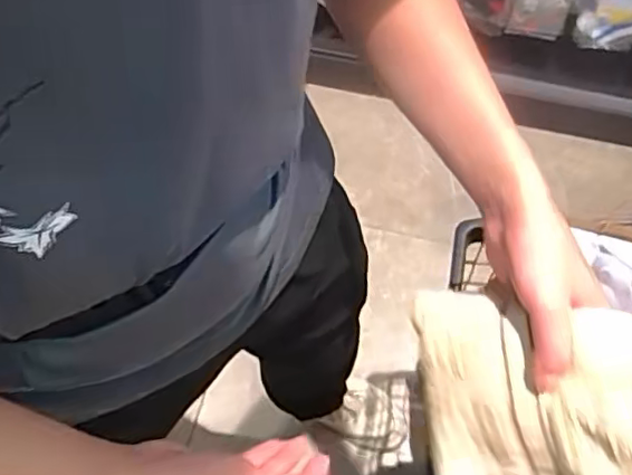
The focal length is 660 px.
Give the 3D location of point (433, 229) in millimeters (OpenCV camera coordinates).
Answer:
(284, -22, 1543)

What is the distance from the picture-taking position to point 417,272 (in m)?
1.41

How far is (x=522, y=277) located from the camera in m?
0.42

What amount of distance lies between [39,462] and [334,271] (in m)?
0.35

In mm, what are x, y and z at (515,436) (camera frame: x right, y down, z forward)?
(137, 134, 448)

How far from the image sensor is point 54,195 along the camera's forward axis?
0.29 metres

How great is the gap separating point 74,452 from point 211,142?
21.5 centimetres

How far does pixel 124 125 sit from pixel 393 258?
3.879 feet

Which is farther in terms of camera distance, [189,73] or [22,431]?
[22,431]

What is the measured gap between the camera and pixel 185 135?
1.034 feet

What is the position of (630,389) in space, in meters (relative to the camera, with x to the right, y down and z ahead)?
(0.190, 0.091, 0.389)

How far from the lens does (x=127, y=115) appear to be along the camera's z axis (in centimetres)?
28.5

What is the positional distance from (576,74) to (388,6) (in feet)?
4.07

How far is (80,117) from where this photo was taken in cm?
27.1

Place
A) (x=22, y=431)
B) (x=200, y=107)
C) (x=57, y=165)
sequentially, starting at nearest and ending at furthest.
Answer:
(x=57, y=165), (x=200, y=107), (x=22, y=431)

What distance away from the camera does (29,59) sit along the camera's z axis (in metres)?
0.24

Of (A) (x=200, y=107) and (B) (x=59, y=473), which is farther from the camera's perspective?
(B) (x=59, y=473)

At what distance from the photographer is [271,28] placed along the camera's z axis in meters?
0.31

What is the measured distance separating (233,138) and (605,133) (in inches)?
57.66

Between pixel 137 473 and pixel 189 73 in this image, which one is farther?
pixel 137 473

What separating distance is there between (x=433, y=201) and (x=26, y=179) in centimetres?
133.8

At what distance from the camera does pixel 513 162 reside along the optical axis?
0.44 meters

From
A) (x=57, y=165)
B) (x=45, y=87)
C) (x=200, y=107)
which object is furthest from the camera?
(x=200, y=107)
